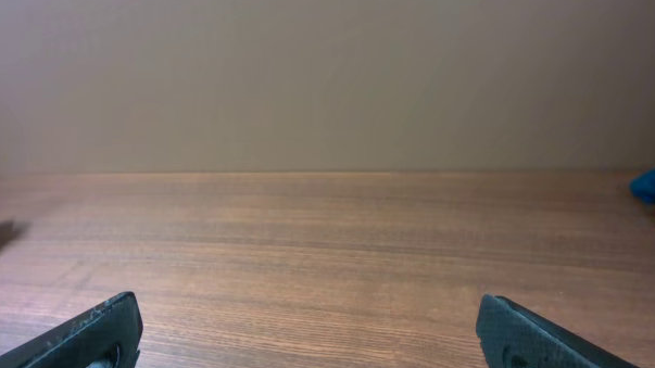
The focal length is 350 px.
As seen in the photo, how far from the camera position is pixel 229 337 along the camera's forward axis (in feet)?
1.052

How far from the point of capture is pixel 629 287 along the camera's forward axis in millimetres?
342

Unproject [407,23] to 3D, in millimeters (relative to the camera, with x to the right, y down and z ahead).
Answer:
(114, -228, 499)

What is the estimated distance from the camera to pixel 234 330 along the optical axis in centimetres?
32.7

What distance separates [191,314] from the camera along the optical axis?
34.9 cm

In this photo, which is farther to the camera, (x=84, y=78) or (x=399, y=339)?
(x=84, y=78)

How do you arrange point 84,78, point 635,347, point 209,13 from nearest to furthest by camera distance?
point 635,347
point 209,13
point 84,78

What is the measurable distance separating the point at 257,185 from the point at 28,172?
22.02 inches

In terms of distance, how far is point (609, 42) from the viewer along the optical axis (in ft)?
1.561

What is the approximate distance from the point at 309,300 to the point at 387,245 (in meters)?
0.122

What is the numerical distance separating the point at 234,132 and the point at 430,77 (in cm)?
34.3

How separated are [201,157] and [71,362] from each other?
63.5cm

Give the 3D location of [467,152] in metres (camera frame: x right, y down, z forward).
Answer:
(0.229, -0.052, 0.581)

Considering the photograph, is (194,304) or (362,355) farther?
(194,304)

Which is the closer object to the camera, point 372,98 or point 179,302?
point 179,302

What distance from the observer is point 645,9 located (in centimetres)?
45.2

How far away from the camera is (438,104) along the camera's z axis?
1.802 feet

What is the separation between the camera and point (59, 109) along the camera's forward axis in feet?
2.166

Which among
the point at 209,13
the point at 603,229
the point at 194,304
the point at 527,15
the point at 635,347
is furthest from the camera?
the point at 209,13

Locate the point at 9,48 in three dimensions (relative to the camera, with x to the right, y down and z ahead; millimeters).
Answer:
(-573, -245, 611)

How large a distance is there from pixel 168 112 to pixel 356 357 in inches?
20.99

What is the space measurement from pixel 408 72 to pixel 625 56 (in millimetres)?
283

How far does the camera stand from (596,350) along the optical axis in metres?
0.066
